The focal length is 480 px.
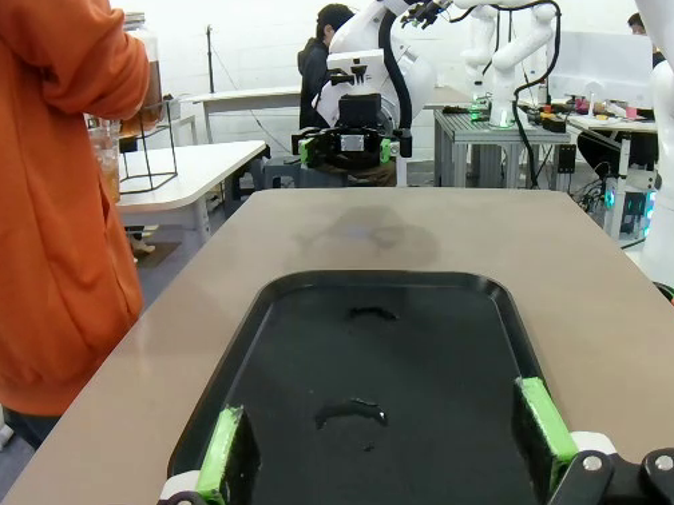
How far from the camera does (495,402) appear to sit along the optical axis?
1.152 ft

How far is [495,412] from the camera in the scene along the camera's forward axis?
0.34m

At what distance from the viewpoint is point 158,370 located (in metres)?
0.41

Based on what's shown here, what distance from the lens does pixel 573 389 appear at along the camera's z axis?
356 millimetres

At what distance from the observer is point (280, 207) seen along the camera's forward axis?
2.682ft

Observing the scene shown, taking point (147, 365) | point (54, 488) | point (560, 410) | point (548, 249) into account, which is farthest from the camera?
point (548, 249)

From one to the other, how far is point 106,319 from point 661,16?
83.7 cm

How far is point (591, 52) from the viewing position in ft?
6.80

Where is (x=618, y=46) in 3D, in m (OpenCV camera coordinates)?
(1.366, -1.052, 1.953)

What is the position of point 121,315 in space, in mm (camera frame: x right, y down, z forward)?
(-255, 72, 526)

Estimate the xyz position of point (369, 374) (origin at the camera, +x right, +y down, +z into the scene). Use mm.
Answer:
(27, 103, 396)

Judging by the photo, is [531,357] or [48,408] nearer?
[531,357]

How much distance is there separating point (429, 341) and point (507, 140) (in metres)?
2.02

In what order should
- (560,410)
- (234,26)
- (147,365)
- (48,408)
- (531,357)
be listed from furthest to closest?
(234,26) → (48,408) → (147,365) → (531,357) → (560,410)

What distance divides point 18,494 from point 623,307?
1.960ft

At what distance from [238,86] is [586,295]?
391.1 centimetres

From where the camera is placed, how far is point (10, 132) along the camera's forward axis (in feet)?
1.26

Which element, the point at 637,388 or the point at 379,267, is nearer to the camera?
the point at 637,388

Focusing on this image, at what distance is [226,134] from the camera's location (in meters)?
3.92

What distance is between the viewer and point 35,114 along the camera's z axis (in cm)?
41.3

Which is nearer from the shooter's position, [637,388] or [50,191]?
[637,388]

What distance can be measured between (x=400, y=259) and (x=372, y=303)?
121mm

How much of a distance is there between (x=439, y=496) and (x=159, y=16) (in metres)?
4.39
